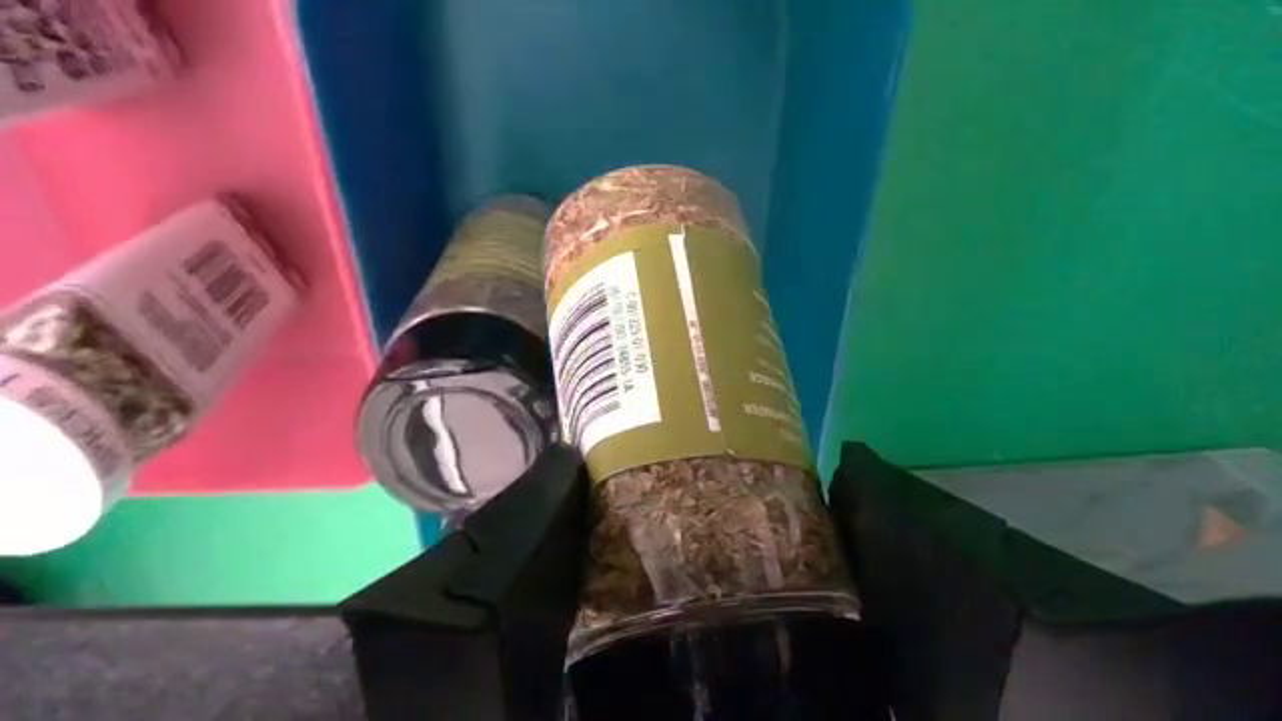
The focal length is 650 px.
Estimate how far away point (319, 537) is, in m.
0.297
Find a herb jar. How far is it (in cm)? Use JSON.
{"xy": [131, 339], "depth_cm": 14.7}
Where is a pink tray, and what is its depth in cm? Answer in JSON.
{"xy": [105, 167], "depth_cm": 19.6}
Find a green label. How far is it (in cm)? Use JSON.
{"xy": [674, 381], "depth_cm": 9.7}
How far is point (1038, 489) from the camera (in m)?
0.279
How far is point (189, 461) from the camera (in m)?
0.189
